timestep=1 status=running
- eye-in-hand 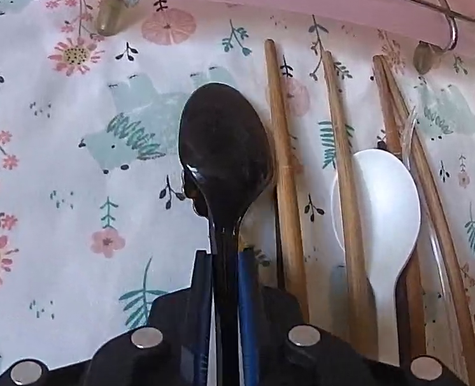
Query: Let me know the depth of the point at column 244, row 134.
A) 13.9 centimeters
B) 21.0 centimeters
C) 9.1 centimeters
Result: A
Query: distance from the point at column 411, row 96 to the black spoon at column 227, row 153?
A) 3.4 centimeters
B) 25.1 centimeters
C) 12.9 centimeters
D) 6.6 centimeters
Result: C
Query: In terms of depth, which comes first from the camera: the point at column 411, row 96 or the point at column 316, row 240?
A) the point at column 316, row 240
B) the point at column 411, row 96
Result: A
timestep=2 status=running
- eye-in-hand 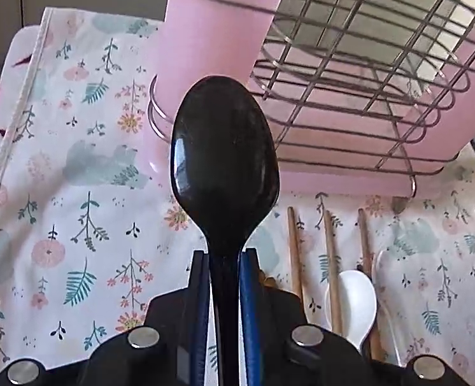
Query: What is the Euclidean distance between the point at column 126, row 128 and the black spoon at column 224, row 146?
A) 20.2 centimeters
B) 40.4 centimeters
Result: A
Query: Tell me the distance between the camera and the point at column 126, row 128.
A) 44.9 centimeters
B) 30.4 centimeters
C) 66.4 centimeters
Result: B
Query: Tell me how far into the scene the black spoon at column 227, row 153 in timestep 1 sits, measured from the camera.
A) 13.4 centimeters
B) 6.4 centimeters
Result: A
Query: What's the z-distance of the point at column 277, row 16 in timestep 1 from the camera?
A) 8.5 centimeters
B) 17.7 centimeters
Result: B
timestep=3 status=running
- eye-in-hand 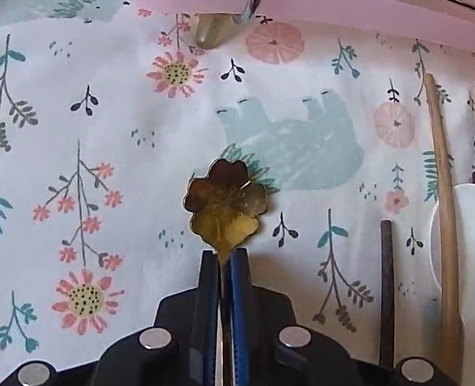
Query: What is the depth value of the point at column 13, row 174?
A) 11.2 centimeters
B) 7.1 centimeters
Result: A
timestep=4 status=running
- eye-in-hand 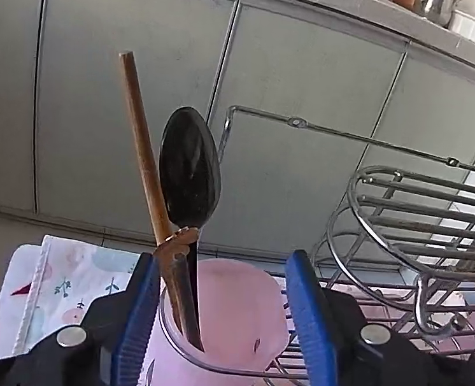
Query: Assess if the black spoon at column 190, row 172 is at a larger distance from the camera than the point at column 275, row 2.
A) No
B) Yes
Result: A
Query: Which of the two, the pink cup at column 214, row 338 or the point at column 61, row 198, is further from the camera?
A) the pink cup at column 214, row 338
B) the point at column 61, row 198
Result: B
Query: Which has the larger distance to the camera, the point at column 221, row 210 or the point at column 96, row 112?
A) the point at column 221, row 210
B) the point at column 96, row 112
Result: A
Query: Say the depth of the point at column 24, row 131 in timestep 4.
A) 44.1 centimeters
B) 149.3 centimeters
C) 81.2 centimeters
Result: C
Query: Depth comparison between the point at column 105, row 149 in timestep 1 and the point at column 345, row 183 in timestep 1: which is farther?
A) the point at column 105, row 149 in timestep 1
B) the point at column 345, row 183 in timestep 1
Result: B
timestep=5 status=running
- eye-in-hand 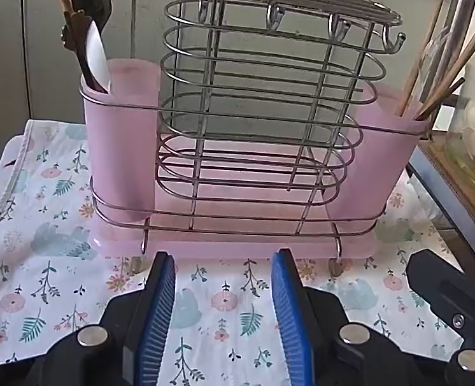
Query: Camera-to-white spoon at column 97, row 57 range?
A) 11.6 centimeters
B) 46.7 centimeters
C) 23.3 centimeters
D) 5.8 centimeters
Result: C
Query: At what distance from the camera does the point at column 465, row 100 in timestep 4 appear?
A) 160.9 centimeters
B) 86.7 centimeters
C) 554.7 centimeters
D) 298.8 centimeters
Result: B
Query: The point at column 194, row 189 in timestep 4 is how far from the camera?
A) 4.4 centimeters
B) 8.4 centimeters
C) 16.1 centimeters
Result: C
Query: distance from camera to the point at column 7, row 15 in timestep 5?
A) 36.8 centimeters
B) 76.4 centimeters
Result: B
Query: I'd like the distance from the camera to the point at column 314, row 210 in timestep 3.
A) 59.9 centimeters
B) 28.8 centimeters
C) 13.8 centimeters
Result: C
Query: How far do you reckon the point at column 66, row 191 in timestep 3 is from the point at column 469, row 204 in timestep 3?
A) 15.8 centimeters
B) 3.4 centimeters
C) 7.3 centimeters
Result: A
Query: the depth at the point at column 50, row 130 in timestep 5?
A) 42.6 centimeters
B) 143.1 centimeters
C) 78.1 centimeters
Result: A
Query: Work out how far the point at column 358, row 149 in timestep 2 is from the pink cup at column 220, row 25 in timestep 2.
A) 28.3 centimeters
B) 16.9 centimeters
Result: B
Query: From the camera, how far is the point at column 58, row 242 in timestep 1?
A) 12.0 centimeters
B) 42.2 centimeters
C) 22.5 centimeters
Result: A
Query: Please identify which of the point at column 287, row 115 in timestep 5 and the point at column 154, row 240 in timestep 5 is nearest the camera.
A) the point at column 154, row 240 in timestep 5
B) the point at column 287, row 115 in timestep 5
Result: A
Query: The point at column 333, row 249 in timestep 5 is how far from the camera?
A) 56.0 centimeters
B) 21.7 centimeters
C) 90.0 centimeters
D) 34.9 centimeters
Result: D
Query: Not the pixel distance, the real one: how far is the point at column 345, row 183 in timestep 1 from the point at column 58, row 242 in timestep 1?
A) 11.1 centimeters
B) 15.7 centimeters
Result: A
